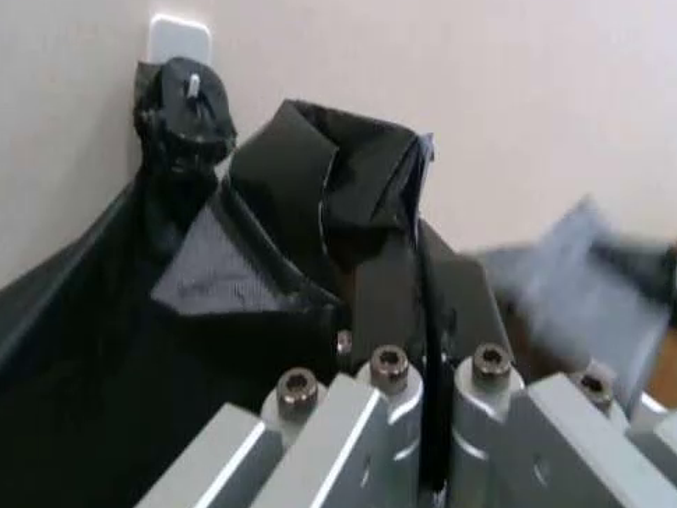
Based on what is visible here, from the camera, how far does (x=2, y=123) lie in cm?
34.1

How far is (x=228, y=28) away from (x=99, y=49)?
0.105m

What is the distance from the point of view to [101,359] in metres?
0.394

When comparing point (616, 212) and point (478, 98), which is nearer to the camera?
point (478, 98)

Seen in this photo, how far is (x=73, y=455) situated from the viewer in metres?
0.400

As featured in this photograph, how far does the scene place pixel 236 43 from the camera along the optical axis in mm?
420

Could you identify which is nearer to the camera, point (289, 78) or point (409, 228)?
point (409, 228)

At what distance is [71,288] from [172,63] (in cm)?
15.2

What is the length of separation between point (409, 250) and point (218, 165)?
303 mm

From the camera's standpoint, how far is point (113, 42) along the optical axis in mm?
364

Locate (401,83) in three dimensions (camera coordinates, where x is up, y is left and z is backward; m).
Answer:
(0.159, -0.081, -0.556)

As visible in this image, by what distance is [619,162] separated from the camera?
41.25 inches

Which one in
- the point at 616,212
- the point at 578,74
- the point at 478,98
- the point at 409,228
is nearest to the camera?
the point at 409,228

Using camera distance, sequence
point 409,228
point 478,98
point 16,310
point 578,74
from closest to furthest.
point 409,228 < point 16,310 < point 478,98 < point 578,74

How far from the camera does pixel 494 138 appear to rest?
711 millimetres

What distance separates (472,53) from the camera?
616 millimetres

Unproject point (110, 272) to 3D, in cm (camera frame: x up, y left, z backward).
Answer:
(-1.1, 18.1, -37.8)

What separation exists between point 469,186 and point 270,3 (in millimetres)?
408

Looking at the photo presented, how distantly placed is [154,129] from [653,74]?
1127 mm

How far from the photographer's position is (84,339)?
379 millimetres

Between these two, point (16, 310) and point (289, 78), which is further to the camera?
point (289, 78)

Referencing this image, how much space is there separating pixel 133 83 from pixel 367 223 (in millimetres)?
324

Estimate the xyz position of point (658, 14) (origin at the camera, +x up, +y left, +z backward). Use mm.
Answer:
(390, -696, -919)
